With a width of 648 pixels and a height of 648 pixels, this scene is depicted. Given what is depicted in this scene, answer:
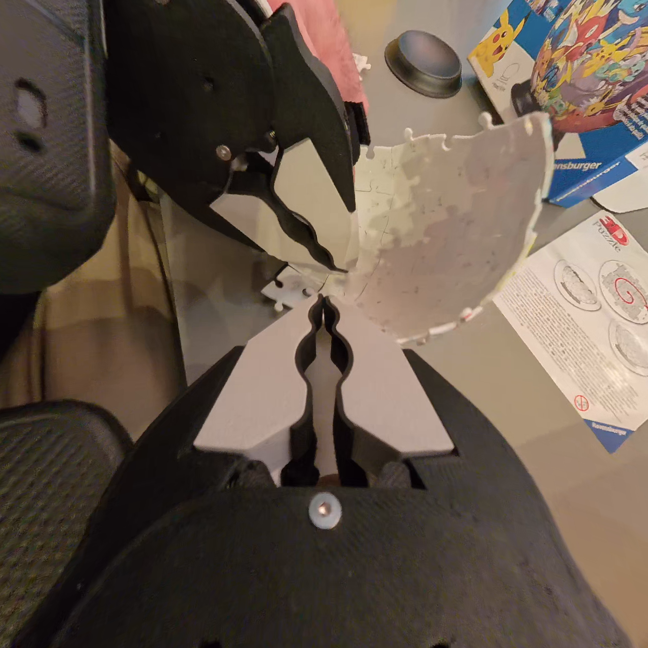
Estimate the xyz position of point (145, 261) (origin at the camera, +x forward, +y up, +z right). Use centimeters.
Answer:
(18.7, 4.3, -12.3)

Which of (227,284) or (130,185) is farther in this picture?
(130,185)

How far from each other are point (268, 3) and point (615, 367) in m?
0.316

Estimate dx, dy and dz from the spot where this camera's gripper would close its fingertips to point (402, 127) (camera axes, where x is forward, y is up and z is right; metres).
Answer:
(0.106, 0.172, 0.075)

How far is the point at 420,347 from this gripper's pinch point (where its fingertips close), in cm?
8.3

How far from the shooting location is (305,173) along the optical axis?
11.9 cm

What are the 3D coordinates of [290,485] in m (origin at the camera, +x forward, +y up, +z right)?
(0.147, -0.087, -0.018)

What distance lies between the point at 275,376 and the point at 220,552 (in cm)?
4.4

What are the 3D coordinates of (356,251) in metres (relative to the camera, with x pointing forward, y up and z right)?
(0.166, 0.044, 0.020)

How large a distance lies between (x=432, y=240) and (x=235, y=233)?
0.108 meters

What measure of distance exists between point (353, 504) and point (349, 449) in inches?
1.00

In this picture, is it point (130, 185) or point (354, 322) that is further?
point (130, 185)

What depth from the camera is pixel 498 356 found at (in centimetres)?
20.2

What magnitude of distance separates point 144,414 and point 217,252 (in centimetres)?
10.7

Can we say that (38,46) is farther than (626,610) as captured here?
No

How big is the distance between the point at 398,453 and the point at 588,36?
362 mm

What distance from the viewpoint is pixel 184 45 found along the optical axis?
3.17 inches

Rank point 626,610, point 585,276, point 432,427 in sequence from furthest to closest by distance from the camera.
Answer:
point 585,276, point 626,610, point 432,427

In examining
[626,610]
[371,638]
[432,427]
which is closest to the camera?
[371,638]

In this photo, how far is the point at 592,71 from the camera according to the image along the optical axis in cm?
21.9

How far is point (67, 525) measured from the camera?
0.242ft

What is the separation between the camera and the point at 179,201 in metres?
0.134

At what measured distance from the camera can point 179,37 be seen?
0.260 ft

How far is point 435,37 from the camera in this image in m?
0.297

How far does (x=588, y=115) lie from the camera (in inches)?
8.81

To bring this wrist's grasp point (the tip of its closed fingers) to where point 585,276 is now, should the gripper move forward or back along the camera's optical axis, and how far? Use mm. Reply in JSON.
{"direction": "forward", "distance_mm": 95}

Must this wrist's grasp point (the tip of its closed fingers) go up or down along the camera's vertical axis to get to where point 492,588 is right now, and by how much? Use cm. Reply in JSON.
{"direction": "down", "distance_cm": 5.5}
